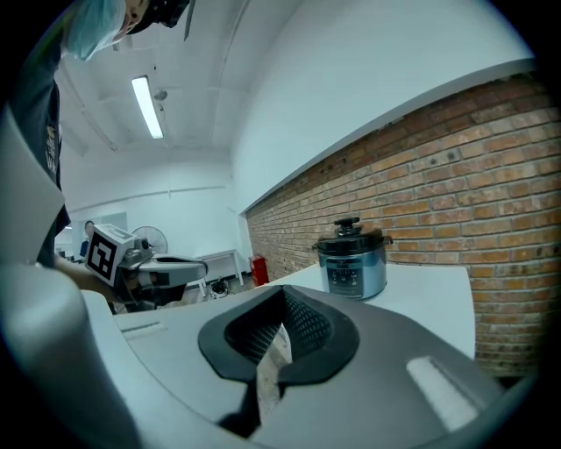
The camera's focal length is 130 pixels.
How much distance lies between the surface at [367, 148] and the surface at [163, 201], point to point?
=> ~3.43 meters.
How do the surface at [315, 234] and the surface at [208, 186] compare, which is closer to the camera?
=> The surface at [315, 234].
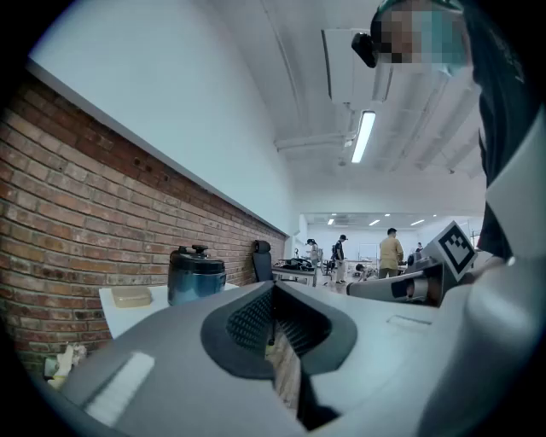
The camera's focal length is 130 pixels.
How much distance lies between the surface at [380, 154] and the surface at [267, 217], point to point?
=> ~3.03 meters.
How do the surface at [260, 206] and the surface at [274, 254] compare, which is closer to the camera?
=> The surface at [260, 206].
